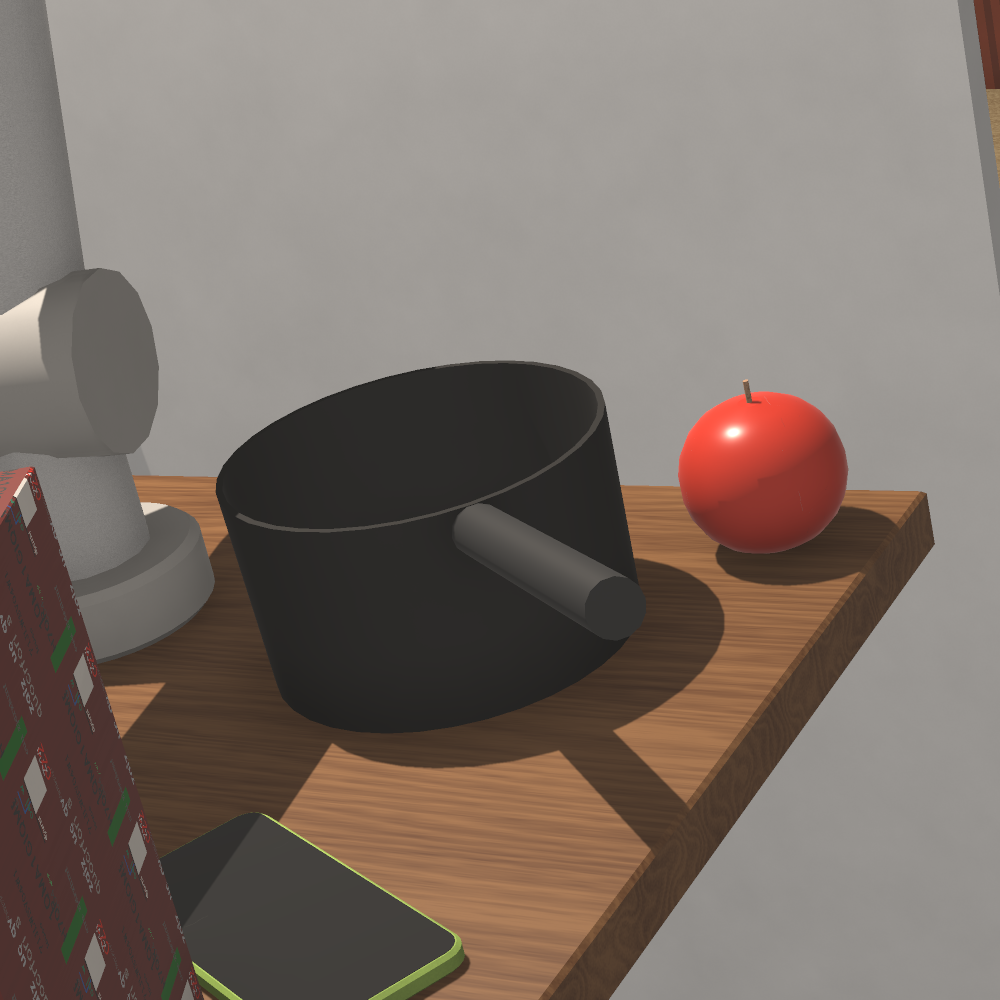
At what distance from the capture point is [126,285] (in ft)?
3.760

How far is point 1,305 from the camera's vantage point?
110.8cm

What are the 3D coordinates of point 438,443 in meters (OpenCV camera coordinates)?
(-0.028, -0.026, 1.144)

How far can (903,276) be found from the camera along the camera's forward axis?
3.922ft

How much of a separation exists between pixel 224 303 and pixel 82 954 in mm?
701

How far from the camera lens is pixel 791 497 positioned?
1.063 meters

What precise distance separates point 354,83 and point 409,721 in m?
0.416

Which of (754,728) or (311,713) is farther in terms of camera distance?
(311,713)

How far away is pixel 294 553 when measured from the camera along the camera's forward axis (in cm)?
100.0

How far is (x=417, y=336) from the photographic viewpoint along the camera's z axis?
1352mm

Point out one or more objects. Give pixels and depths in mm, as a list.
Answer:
- pot [426, 579]: 989 mm

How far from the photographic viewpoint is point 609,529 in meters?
1.037

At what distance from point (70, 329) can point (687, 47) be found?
1.083 feet

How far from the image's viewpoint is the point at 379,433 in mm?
1139

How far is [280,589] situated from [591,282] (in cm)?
33.3

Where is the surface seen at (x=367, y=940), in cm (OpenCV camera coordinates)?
(-4.7, 15.5, 87.2)

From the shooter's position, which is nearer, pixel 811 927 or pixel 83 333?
pixel 83 333

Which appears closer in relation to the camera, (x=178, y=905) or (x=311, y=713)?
(x=178, y=905)
